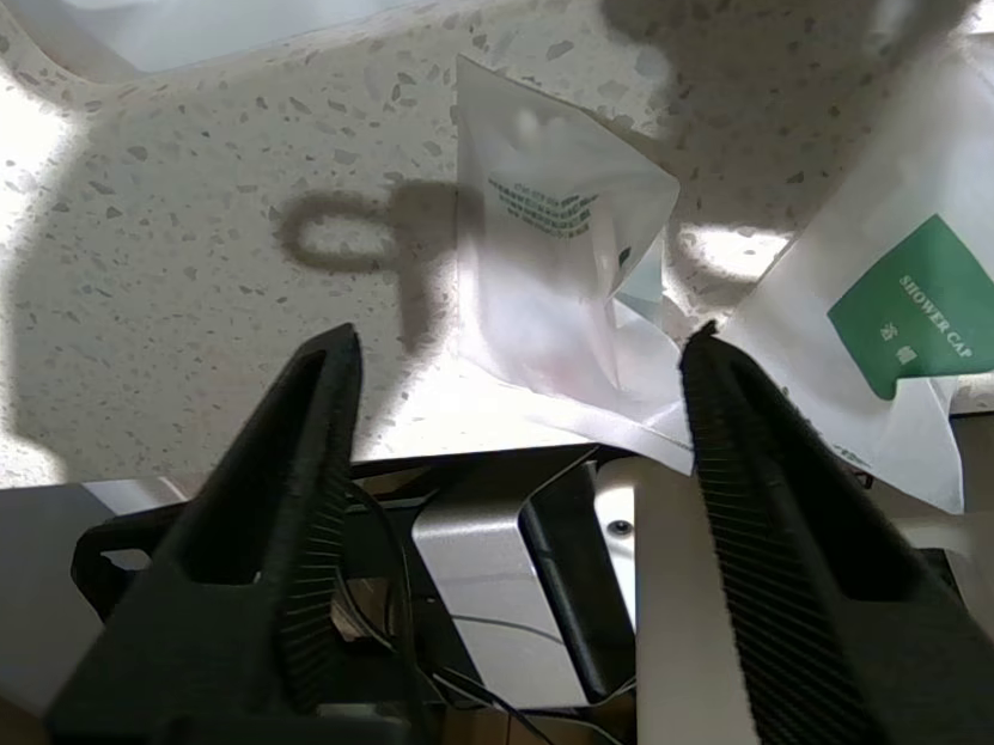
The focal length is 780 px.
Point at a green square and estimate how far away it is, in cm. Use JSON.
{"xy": [924, 316], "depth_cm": 14.1}
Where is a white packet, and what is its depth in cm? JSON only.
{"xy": [568, 200], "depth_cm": 16.9}
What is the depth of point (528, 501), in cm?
34.1
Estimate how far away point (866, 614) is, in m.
0.082
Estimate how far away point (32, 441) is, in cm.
27.8
